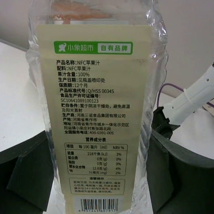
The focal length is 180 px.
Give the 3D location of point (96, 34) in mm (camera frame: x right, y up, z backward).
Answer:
(-4, 31, -75)

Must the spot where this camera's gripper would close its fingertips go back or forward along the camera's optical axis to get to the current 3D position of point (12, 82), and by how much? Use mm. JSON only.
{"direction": "forward", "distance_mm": 459}

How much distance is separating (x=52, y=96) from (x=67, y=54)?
0.02 m

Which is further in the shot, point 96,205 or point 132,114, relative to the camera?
point 96,205

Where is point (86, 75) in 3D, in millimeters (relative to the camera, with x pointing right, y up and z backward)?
(-9, 14, -81)

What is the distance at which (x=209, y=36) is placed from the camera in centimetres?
65.2

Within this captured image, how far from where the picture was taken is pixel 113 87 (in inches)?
3.27

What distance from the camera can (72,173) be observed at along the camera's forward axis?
10.9 centimetres

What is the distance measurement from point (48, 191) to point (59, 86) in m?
0.08

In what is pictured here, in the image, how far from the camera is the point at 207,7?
0.58 metres

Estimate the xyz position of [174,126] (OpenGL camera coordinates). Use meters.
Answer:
(0.207, -0.060, -0.530)

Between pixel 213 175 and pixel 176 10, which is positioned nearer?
pixel 213 175

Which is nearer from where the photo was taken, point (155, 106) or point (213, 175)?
point (213, 175)

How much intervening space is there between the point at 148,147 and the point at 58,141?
62mm

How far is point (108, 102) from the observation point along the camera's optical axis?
8.7 cm

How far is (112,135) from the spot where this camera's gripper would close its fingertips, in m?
0.05

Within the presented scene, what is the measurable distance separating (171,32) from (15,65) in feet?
1.99

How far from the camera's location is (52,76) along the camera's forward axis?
0.267 feet

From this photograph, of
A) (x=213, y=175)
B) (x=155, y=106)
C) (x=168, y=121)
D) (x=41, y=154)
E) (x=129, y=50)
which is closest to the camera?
(x=213, y=175)

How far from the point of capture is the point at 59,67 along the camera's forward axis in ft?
0.26

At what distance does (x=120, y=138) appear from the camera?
0.320 feet

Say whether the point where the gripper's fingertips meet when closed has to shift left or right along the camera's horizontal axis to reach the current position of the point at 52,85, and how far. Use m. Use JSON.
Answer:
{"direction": "left", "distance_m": 0.019}

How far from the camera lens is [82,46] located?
0.252 feet

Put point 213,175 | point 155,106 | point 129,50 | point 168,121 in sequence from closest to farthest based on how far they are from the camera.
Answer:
1. point 213,175
2. point 129,50
3. point 168,121
4. point 155,106

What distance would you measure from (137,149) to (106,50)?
59 millimetres

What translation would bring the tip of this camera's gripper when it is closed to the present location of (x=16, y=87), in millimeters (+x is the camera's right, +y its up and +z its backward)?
(-307, 87, -451)
